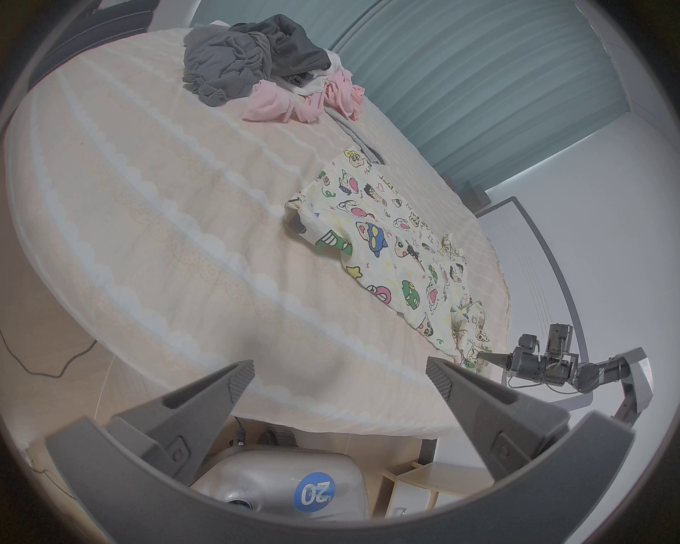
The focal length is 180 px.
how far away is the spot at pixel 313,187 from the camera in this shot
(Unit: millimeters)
209 mm
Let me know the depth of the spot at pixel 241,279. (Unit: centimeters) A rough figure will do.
14 cm
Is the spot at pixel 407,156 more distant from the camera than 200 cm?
no
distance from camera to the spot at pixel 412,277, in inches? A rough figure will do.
12 in
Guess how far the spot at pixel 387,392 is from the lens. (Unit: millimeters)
203 mm
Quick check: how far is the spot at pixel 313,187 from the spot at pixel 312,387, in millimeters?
217 mm
